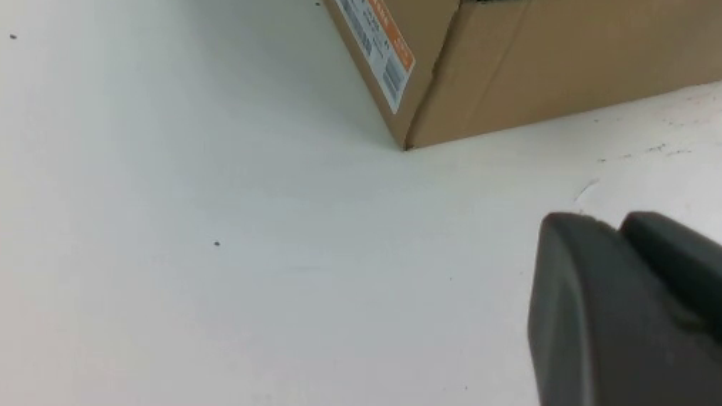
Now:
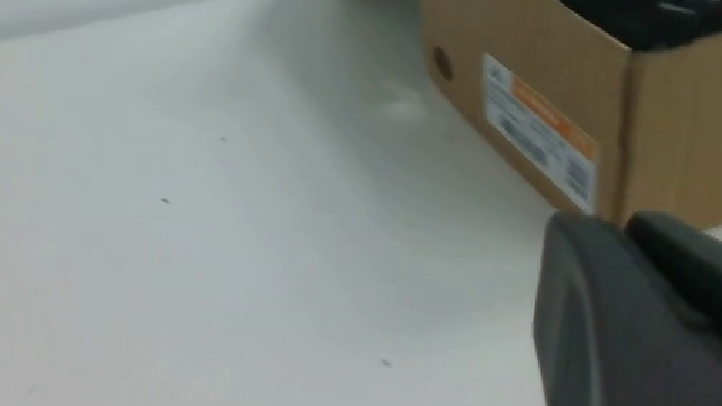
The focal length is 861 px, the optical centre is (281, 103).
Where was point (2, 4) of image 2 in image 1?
out of view
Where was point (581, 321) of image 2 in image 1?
on the gripper
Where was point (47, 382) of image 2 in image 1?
out of view
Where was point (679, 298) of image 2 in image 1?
on the gripper
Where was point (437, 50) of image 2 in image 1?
out of view
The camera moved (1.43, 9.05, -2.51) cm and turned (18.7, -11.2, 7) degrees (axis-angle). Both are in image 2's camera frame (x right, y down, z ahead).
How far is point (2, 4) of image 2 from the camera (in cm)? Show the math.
In image 1: out of view, so can't triangulate
Estimated depth ~ 74.6 cm
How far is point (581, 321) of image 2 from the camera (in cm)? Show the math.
In image 1: it moves with the camera, so can't triangulate
Estimated depth ~ 8.6 cm
